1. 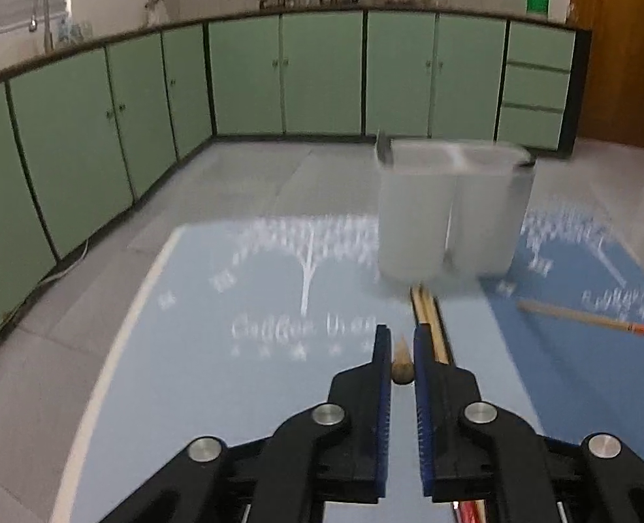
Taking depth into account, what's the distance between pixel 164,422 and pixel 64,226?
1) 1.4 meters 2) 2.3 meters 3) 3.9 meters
1
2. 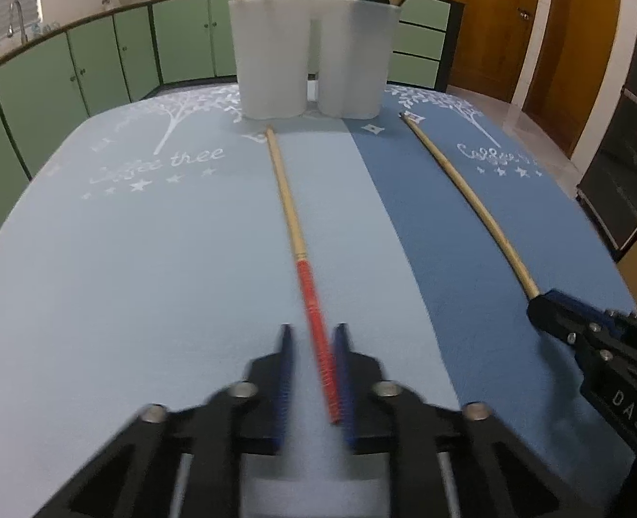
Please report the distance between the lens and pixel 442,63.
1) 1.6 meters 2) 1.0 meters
1
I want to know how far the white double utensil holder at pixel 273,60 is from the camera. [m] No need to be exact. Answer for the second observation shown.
0.2 meters
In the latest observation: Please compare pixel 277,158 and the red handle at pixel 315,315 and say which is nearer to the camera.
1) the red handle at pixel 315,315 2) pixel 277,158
1
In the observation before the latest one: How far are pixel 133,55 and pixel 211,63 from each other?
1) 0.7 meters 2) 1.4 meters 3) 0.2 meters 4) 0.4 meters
1
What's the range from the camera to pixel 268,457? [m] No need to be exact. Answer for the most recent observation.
0.1 meters
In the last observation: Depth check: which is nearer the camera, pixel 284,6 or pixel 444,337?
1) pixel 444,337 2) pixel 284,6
1
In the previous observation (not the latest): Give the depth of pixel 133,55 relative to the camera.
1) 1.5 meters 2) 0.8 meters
1
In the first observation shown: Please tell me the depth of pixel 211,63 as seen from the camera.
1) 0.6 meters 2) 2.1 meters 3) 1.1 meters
2
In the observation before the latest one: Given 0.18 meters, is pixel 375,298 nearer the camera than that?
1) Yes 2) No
2
